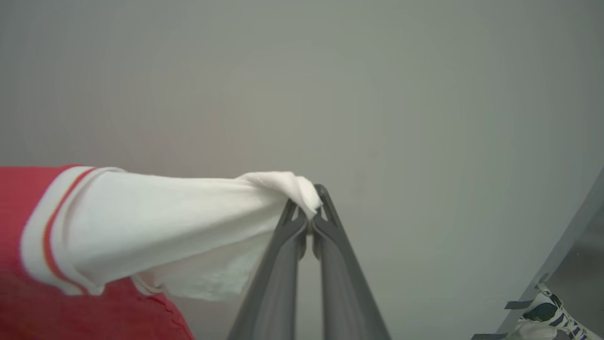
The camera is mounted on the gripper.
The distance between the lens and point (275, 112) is 0.234 metres.
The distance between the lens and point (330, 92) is 0.225 metres.
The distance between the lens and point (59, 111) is 0.241 metres.
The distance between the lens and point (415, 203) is 0.270 metres.
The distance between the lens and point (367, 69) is 0.215 metres.
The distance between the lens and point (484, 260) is 0.306 metres.
